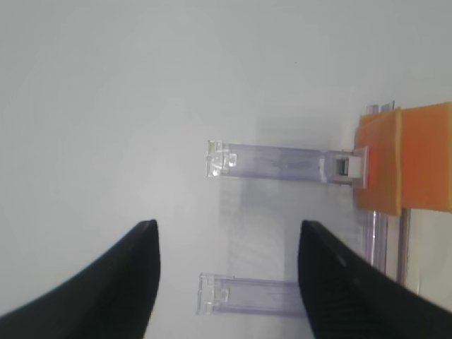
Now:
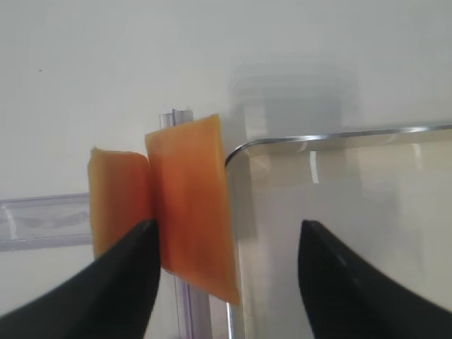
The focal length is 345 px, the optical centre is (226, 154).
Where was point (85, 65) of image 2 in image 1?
[324, 68]
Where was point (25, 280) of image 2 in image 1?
[263, 200]
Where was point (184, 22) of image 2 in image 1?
[391, 51]
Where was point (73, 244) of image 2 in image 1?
[298, 181]
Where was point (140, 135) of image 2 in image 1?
[353, 117]
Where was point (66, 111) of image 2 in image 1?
[307, 95]
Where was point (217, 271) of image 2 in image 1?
[441, 190]
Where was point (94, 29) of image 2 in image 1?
[333, 47]
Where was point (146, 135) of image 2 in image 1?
[362, 116]
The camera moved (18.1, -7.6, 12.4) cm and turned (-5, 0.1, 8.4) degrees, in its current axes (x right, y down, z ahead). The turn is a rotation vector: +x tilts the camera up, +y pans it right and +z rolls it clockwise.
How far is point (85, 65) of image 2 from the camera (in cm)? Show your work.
Match in image 1: (324, 68)
Lens distortion: small
Without the rotation = (324, 68) rotated by (5, -0.1, -8.4) degrees = (310, 21)
Parallax in x = 310 - 85 = 225 px
Pixels from centre = 310 - 226 = 84 px
Depth = (focal length × move right - pixels from centre × move ahead) / parallax = (345 × 18.1 - 84 × 12.4) / 225 = (6244.5 - 1041.6) / 225 = 5202.9 / 225 = 23.1 cm
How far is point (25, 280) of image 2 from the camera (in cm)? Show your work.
Match in image 1: (263, 200)
Lens distortion: small
Without the rotation = (263, 200) rotated by (5, -0.1, -8.4) degrees = (266, 164)
Parallax in x = 266 - 25 = 241 px
Pixels from centre = 266 - 226 = 40 px
Depth = (focal length × move right - pixels from centre × move ahead) / parallax = (345 × 18.1 - 40 × 12.4) / 241 = (6244.5 - 496) / 241 = 5748.5 / 241 = 23.9 cm
